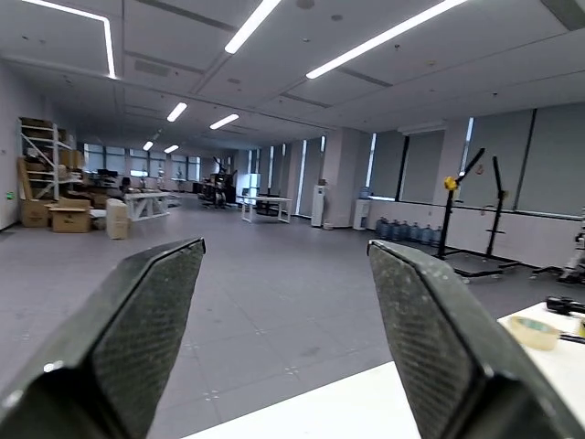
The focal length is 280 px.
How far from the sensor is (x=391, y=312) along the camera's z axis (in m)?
0.079

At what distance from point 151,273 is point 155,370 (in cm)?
2.4

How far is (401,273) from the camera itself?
0.240 feet

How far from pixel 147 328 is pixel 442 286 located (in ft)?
0.224

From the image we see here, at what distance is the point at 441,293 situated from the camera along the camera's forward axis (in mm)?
61

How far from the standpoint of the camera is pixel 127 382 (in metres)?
0.057

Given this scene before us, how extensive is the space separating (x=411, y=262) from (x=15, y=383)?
0.080 meters

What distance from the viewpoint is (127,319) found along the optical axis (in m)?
0.058

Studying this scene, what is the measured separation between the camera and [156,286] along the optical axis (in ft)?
0.226

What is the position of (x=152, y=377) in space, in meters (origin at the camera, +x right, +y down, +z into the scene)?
(-0.034, 0.034, 0.067)

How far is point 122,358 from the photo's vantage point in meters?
0.055

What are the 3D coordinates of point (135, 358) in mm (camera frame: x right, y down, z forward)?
(-34, 27, 60)

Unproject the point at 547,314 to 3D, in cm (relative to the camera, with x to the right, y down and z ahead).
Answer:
(87.8, 27.7, 95.0)

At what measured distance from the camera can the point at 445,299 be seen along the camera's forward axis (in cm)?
6.0

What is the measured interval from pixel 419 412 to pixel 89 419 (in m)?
0.068

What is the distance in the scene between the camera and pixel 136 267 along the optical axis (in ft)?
0.221
